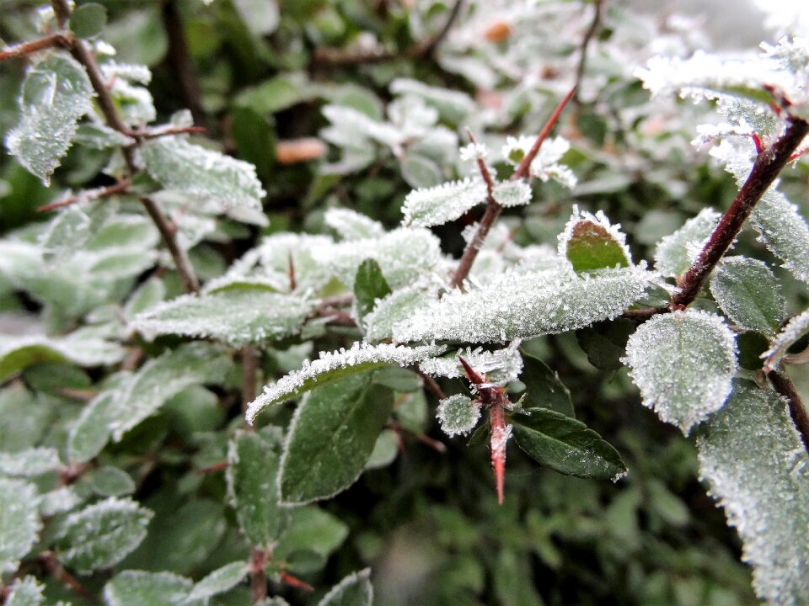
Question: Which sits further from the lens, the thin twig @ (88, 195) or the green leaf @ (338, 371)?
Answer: The thin twig

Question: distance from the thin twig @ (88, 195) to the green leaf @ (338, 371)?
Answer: Approximately 2 in

